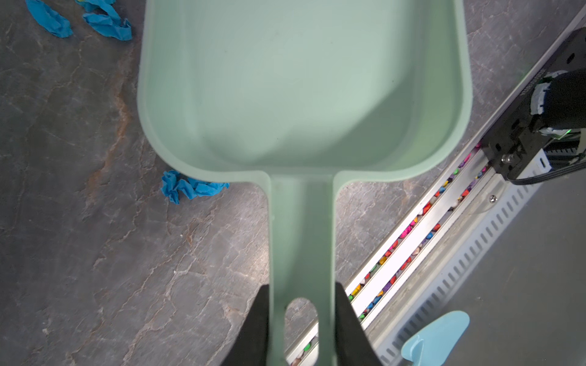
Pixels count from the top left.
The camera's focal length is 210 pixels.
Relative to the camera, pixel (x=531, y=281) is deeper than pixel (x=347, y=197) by 3.2 inches.
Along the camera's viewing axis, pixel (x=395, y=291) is 10.2 inches out.
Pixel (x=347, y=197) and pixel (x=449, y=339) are 8.8 inches apart.
